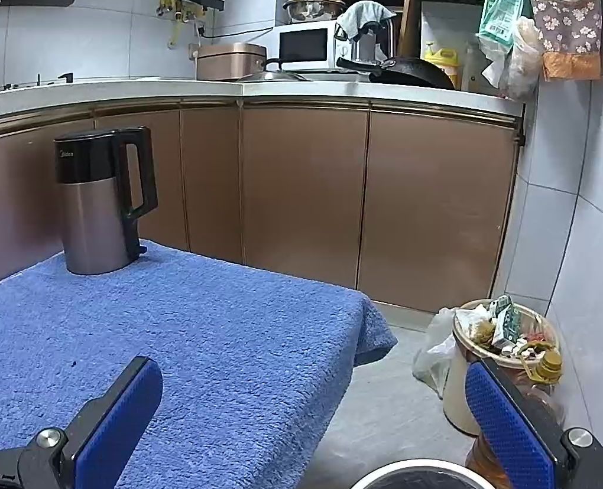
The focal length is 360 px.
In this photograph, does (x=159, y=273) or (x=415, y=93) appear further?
(x=415, y=93)

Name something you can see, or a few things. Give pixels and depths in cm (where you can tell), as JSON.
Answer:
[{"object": "oil bottle", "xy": [545, 377], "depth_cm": 51.6}, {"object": "blue towel", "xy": [131, 348]}, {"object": "cream bin", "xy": [498, 359]}, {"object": "kettle", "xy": [101, 200], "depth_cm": 54.3}]

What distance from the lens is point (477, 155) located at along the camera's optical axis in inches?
36.80

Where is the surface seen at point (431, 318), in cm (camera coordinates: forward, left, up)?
(115.7, -43.6, -24.7)

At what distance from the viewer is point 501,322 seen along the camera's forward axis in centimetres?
75.2

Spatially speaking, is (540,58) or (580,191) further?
(580,191)

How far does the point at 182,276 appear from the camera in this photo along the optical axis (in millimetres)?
569

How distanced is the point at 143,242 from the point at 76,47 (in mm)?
978

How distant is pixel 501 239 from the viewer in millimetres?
982

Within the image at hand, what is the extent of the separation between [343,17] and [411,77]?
422 millimetres

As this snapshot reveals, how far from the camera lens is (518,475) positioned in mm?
63

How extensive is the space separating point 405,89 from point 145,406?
1.050m

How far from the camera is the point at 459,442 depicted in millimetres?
748

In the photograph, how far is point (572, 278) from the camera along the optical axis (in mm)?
676

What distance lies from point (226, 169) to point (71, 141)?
0.712 m

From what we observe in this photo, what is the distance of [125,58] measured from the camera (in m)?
1.273

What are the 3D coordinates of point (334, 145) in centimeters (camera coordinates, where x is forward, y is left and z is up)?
(110.8, -10.2, 30.9)

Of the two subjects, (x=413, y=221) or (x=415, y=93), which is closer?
(x=415, y=93)
